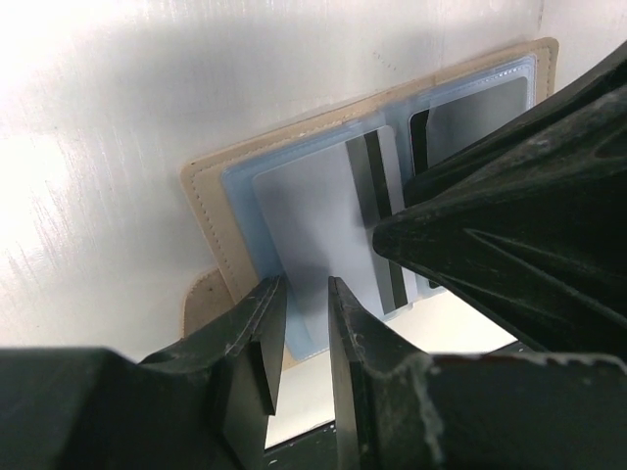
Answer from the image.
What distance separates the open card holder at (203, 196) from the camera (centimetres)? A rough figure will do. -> Looks like 13 centimetres.
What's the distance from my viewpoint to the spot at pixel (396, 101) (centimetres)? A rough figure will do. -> 14 centimetres.
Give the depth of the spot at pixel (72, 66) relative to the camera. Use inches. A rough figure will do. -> 4 inches from the camera.
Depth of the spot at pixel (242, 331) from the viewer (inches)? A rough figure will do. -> That's 3 inches.
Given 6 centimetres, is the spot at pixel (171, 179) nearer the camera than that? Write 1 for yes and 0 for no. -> 0
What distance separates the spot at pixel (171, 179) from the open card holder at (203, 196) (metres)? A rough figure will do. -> Looks like 0.01 metres.
